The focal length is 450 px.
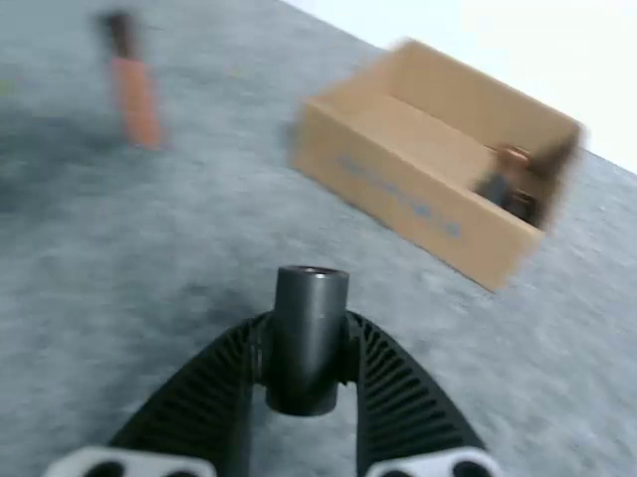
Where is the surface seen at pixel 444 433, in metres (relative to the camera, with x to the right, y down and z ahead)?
(0.021, 0.036, 0.083)

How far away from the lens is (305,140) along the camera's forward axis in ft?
0.923

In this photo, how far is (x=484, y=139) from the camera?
1.220ft

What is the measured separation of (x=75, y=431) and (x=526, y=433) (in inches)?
7.59

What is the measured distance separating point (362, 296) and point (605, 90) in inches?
11.93

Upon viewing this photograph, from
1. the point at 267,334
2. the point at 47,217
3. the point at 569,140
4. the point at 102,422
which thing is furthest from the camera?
the point at 569,140

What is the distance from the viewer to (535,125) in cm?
34.4

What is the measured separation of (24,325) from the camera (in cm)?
19.1

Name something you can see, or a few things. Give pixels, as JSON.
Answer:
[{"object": "bolt", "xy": [133, 98]}]

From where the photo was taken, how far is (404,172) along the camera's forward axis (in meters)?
0.252

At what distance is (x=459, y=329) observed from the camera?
0.243 meters

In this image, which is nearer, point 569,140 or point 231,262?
point 231,262

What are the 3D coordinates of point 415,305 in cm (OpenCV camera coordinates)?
(4.6, 3.7, 24.7)

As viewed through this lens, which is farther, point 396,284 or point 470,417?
point 396,284

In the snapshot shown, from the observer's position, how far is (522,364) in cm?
23.7

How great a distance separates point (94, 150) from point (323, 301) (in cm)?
21.9

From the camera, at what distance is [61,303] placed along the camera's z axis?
0.201 meters

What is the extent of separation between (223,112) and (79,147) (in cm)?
9.9
